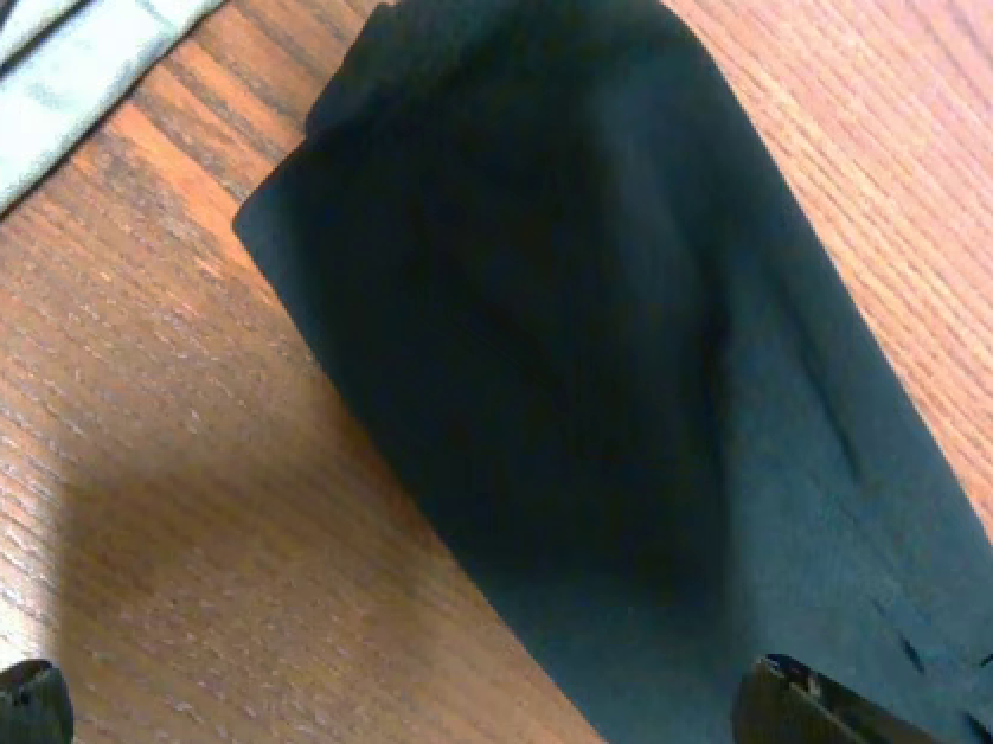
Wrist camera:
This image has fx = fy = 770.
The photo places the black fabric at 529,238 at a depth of 6.8 inches.
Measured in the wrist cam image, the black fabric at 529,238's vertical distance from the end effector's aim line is 1.3 inches up.
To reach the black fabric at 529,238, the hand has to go right.
